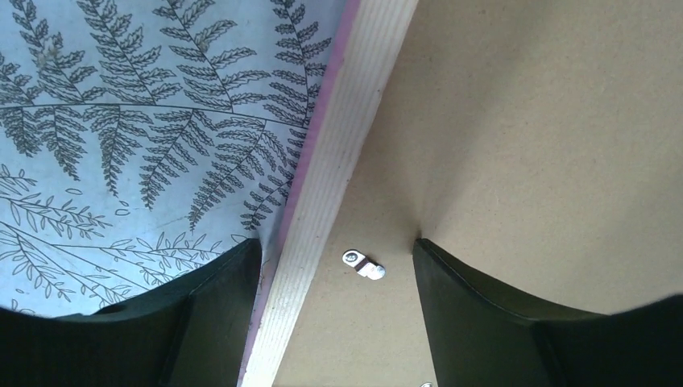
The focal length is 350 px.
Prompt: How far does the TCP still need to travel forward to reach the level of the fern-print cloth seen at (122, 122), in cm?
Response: 1.2 cm

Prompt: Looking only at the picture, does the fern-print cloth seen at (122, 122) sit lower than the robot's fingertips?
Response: no

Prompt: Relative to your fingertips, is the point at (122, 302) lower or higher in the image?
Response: lower

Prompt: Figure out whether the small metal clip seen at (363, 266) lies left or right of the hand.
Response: right

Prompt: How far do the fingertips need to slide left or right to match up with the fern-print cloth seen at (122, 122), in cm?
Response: 7.2 cm to the left

